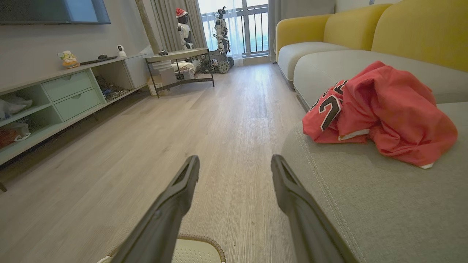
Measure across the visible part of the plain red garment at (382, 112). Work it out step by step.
Physical size ≈ 12.5 cm
Edges: (375, 145), (394, 68)
Apparent size = √((394 − 375)² + (145 − 68)²) = 79 px
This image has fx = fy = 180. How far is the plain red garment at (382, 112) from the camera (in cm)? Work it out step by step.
Depth = focal length × physical size / apparent size = 180 × 12.5 / 79 = 28.5 cm
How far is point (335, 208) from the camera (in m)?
0.259
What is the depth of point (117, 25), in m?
2.376
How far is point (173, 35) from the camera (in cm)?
329.7
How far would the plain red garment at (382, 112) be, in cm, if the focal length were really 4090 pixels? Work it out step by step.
Depth = focal length × physical size / apparent size = 4090 × 12.5 / 79 = 647.2 cm
